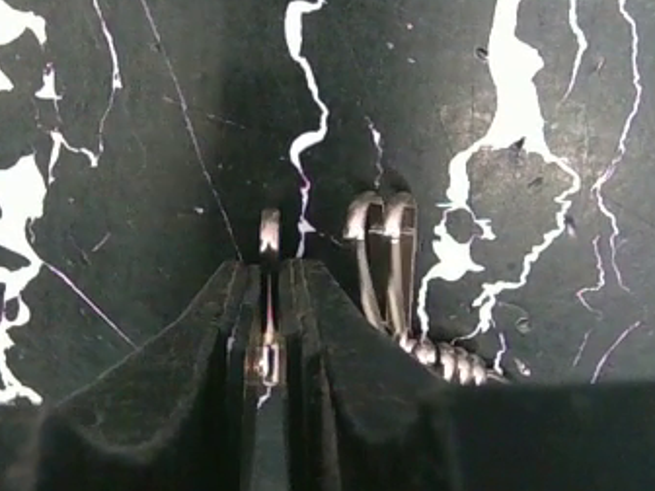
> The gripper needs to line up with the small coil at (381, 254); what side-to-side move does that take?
Close to 2.6 cm right.
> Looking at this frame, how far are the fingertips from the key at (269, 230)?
It's 0.7 cm.
